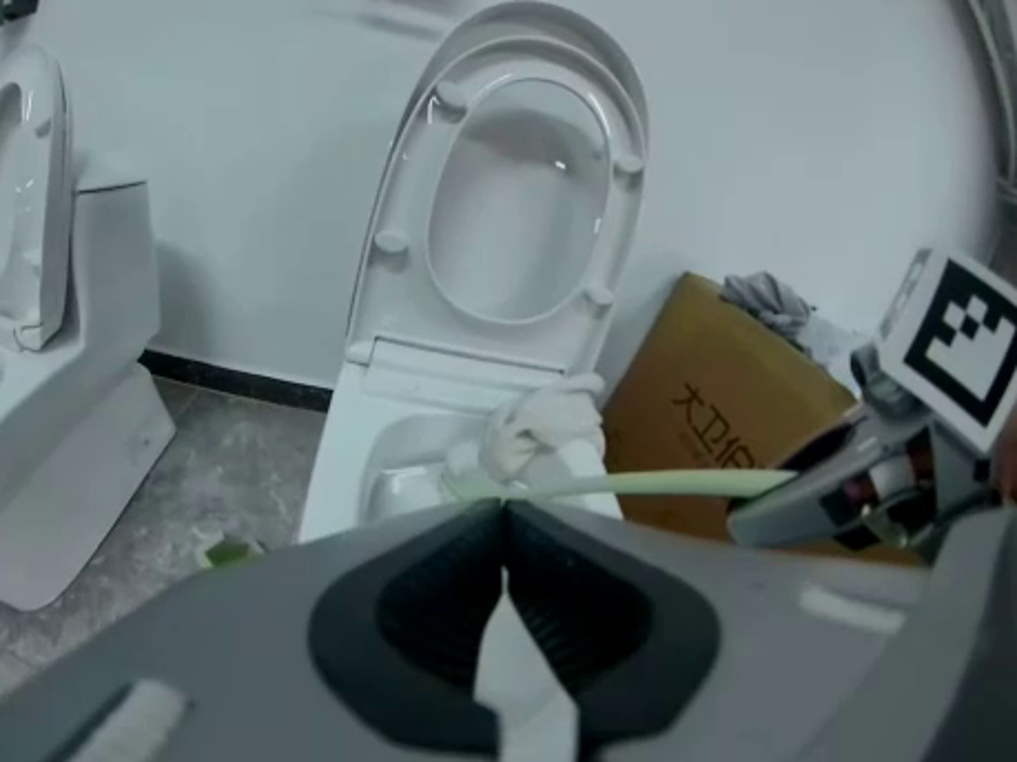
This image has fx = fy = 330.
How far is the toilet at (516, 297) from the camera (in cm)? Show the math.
Physical span ≈ 36.9 cm
Endpoints: (361, 255), (607, 322)
Span in the image = sqrt((607 - 361)^2 + (322 - 255)^2) = 255 px
Depth = focal length * physical span / span in the image = 330 * 36.9 / 255 = 47.8 cm
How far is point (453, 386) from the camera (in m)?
0.47
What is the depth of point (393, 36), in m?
0.48
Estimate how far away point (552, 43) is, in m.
0.33
